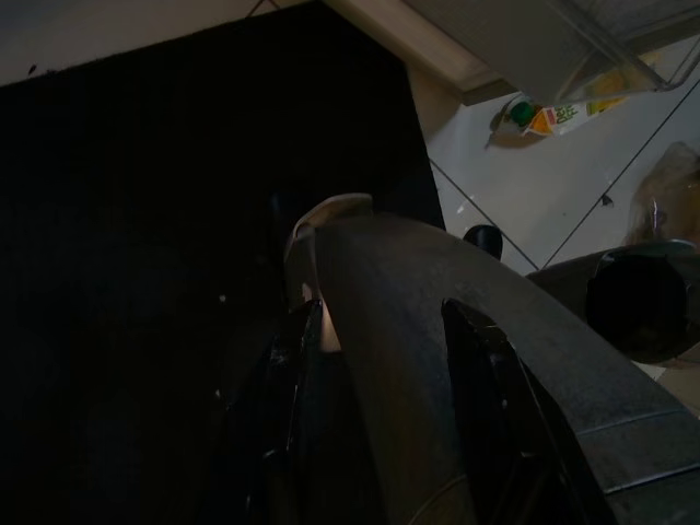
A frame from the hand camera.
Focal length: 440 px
1. Need depth of the surface at (664, 349) from the camera. Answer in a sentence.
The scene depth at the surface at (664, 349) is 277 mm.
2. What distance separates the surface at (539, 330) from the surface at (282, 506)? Answer in a sentence.
The estimated distance from the surface at (282, 506) to the surface at (539, 330) is 86 mm.
3. What's the depth of the surface at (282, 506) in this frame? Answer in a sentence.
The surface at (282, 506) is at a depth of 68 mm.
4. What distance separates the surface at (438, 58) from the surface at (295, 365)? Answer in a sentence.
The straight-line distance between the surface at (438, 58) and the surface at (295, 365) is 494 mm.
5. Depth estimate for the surface at (539, 330), please. Answer in a sentence.
The camera is separated from the surface at (539, 330) by 123 mm.
6. Along the viewing direction, how far away is the surface at (455, 105)? Answer in a sentence.
The estimated depth of the surface at (455, 105) from the camera is 637 mm.
7. From this vantage point, how far off is the surface at (271, 442)? Answer in a sentence.
From the viewpoint of this photo, the surface at (271, 442) is 72 mm away.
8. Estimate the camera's range to the surface at (295, 365). Answer in a sentence.
Looking through the camera, the surface at (295, 365) is about 82 mm away.
